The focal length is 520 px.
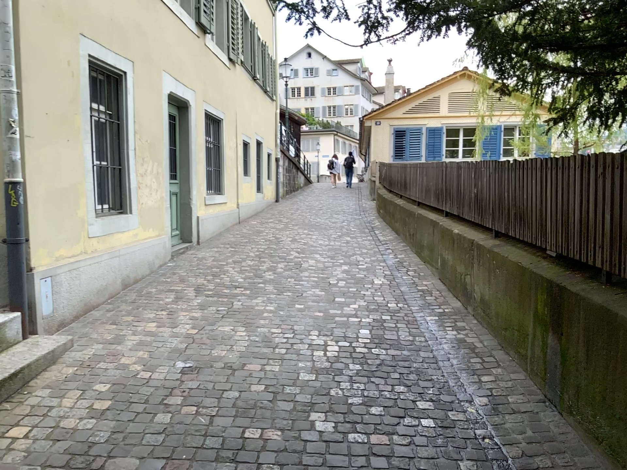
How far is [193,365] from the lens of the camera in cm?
347

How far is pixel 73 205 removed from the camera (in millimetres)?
4297

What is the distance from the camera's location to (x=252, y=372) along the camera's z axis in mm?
3395

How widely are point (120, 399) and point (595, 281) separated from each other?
262 cm

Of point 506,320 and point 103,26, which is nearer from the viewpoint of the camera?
point 506,320

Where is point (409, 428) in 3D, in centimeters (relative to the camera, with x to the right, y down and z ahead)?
(53, 102, 275)

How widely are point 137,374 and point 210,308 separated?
150 centimetres

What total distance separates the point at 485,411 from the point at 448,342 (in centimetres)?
109

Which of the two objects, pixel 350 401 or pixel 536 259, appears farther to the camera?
pixel 536 259

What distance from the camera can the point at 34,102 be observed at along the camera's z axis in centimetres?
370

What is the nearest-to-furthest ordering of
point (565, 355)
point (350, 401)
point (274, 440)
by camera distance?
point (274, 440)
point (565, 355)
point (350, 401)

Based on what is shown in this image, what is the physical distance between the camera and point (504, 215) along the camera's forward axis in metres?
4.05

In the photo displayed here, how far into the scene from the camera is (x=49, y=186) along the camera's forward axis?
3.91 meters

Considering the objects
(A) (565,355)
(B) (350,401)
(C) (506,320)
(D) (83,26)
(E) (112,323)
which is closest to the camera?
(A) (565,355)

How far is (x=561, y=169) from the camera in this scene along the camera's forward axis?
301 centimetres

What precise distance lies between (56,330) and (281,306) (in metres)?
1.91

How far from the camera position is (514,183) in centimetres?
378

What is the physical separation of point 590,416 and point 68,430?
2558 millimetres

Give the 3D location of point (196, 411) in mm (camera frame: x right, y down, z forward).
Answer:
(-614, 963, 2854)

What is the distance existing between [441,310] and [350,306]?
2.76 feet

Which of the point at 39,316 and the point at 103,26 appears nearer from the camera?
the point at 39,316

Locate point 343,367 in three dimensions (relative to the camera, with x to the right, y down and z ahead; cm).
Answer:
(23, 89, 352)

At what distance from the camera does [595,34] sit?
9.51 ft
